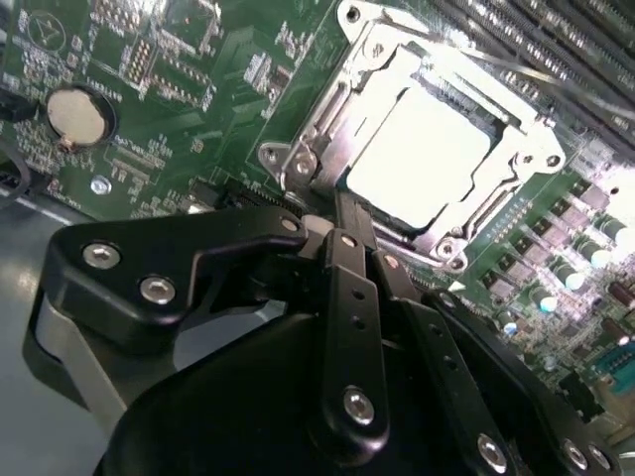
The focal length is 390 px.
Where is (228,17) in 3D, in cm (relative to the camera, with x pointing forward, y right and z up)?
(13.1, -2.9, 7.4)

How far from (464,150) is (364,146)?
37 mm

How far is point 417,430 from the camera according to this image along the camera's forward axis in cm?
7.1

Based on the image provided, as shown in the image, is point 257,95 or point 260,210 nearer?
point 260,210

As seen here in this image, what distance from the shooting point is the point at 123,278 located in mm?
69

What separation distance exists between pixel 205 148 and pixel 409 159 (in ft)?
0.256

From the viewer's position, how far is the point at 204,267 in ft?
0.286

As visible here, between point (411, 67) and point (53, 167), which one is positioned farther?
point (53, 167)

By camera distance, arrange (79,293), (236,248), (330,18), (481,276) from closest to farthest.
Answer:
(79,293), (236,248), (330,18), (481,276)

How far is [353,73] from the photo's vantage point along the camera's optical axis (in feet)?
0.439

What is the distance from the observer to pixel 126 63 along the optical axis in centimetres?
13.8

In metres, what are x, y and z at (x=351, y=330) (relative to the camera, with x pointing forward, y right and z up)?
(0.080, 0.007, -0.019)

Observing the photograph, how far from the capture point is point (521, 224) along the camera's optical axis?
168mm

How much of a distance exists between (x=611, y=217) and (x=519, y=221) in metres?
0.039

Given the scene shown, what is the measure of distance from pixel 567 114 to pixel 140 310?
0.158 metres

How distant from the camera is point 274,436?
0.060 metres

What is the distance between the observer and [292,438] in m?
0.061

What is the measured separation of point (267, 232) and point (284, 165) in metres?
0.055

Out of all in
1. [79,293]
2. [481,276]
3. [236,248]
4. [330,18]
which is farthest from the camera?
[481,276]

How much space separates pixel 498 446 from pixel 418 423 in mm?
14

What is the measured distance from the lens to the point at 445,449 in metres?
0.066

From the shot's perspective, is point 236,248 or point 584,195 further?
point 584,195

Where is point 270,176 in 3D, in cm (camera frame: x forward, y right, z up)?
(15.8, -1.8, 2.4)
